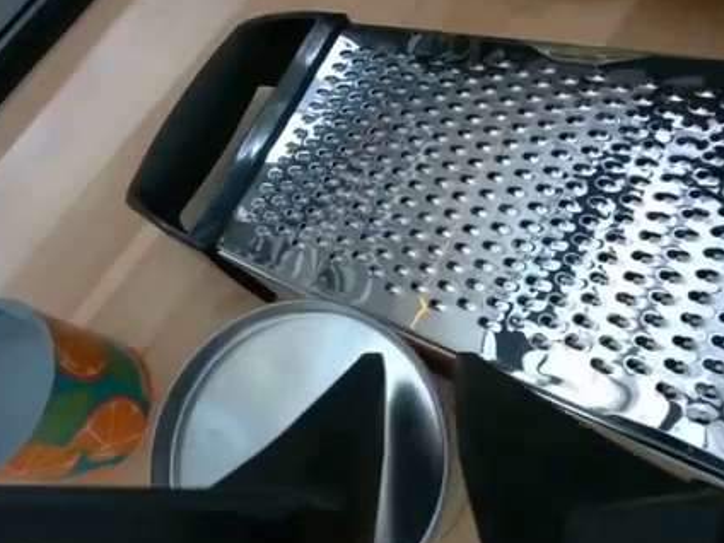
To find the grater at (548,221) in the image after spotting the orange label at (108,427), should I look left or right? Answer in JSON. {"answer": "right"}
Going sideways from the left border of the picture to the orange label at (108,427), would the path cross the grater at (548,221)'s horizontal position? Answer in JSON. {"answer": "no"}
